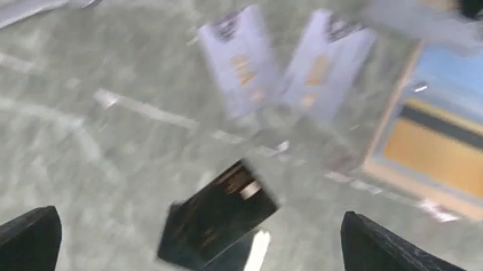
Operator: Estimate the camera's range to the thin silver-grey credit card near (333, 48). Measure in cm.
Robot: The thin silver-grey credit card near (333, 48) sits about 41 cm away.
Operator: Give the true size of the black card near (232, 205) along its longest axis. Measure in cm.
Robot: Roughly 9 cm at its longest.
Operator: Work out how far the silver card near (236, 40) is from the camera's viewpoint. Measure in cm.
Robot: The silver card near (236, 40) sits about 43 cm away.
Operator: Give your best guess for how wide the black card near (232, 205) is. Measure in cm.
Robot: roughly 5 cm
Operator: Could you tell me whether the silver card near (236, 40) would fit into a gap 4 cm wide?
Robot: Nope
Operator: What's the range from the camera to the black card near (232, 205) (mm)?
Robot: 427 mm from the camera.
